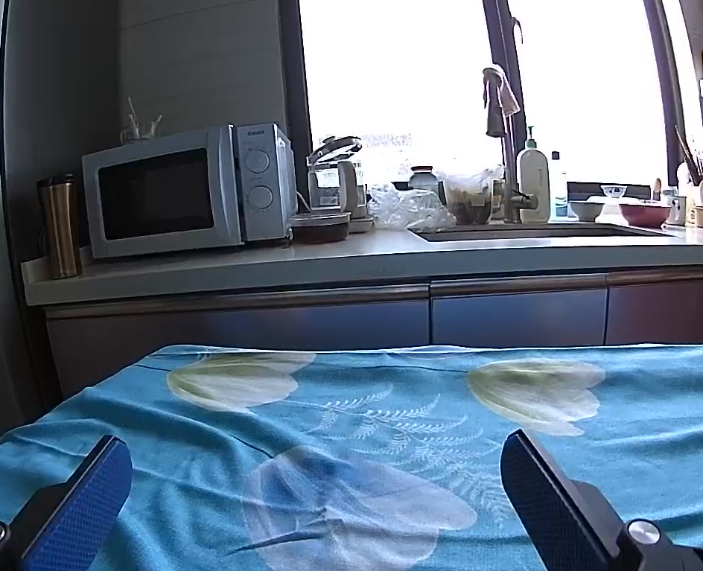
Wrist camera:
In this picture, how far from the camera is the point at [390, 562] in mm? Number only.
208
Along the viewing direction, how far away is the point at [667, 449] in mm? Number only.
266
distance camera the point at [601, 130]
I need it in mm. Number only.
1361
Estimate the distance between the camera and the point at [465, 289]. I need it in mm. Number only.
735
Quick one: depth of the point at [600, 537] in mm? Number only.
64
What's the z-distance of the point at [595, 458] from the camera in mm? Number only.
277
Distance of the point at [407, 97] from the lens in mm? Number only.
1330
